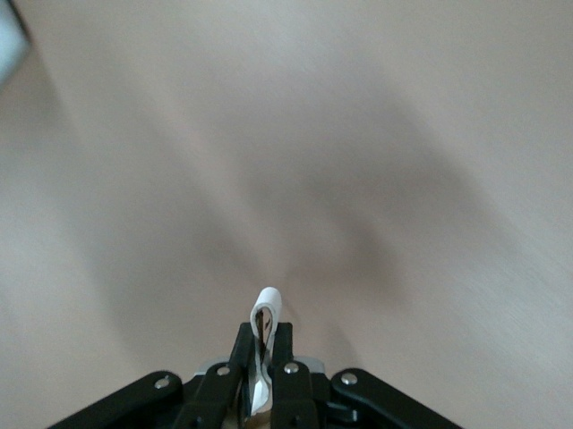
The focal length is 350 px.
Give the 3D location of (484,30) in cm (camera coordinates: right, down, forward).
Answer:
(9.8, -9.3, 17.2)

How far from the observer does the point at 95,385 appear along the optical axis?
0.855ft

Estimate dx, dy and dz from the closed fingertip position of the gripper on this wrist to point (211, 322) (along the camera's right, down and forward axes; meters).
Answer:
(-0.039, 0.010, 0.061)

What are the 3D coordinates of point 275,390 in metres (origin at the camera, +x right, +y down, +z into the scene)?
(-0.004, 0.054, 0.106)

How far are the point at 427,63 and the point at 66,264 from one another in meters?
0.291

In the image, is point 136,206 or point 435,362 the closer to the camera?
point 435,362

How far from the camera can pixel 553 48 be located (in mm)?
162

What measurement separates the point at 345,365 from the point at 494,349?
0.251 feet

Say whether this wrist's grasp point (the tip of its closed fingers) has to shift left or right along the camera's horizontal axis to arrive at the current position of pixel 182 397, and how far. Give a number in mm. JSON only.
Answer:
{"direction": "left", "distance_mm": 23}

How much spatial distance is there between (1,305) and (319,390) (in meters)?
0.322

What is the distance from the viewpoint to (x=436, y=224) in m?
0.179

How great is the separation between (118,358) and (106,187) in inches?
5.02

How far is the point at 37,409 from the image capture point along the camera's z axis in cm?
28.3

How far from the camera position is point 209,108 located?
0.745 feet

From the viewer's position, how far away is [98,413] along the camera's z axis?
0.095 metres

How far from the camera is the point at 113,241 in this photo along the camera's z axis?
0.255 m

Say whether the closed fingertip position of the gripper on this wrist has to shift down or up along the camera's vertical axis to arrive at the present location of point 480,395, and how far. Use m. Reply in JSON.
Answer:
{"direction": "down", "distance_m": 0.030}

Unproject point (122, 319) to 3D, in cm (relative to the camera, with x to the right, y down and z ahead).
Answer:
(-12.2, 7.6, 25.2)

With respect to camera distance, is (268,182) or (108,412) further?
(268,182)

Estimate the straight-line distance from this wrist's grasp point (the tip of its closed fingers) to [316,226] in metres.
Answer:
0.071

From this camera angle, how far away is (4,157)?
29.9 centimetres

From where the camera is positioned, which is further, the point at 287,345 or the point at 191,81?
the point at 191,81

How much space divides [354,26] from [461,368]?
0.193 meters

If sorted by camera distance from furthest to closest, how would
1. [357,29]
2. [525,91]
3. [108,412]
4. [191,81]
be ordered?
1. [191,81]
2. [357,29]
3. [525,91]
4. [108,412]

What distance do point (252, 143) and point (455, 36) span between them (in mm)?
125

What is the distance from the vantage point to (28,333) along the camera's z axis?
28.8 centimetres

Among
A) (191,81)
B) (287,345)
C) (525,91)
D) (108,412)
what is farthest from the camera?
(191,81)
